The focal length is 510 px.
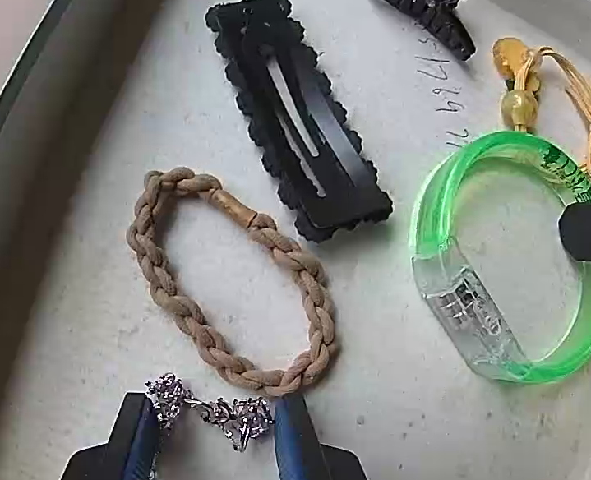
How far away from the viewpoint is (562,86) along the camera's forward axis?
7.08 inches

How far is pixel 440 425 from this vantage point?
0.137 metres

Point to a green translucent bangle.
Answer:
[506,251]

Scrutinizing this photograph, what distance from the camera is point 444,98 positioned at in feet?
0.535

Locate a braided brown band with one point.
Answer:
[235,284]

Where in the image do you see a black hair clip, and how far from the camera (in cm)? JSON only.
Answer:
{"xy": [297, 124], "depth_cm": 14.1}

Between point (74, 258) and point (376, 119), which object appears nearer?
point (74, 258)

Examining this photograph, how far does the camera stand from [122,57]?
0.144 m

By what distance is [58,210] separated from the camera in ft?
0.426

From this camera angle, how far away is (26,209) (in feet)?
0.404

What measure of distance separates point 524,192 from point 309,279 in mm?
85

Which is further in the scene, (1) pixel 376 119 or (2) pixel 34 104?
(1) pixel 376 119

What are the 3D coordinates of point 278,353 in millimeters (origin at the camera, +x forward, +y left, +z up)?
(132, 4, -30)

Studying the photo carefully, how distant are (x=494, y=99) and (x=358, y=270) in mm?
85

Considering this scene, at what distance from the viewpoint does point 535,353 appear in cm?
15.0

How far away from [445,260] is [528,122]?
68 mm

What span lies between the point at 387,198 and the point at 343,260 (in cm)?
2.1

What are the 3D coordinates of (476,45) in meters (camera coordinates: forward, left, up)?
(0.173, -0.070, 0.073)

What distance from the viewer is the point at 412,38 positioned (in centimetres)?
16.7
